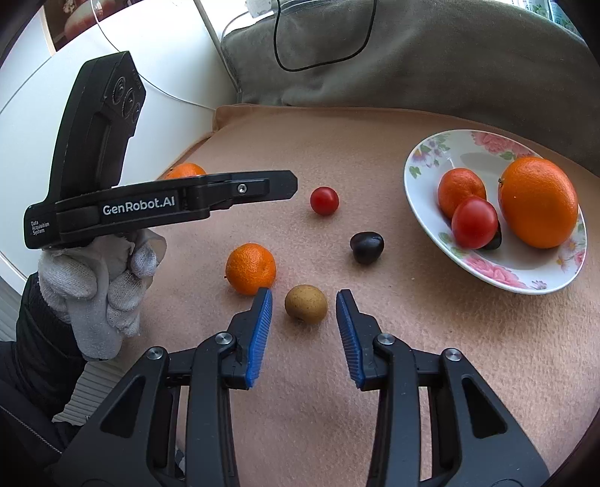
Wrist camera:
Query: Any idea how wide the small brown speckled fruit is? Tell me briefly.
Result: Something like 0.026 m.
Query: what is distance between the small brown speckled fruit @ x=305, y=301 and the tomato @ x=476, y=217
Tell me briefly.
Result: roughly 0.114 m
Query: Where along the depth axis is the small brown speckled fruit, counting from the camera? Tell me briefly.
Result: 0.130 m.
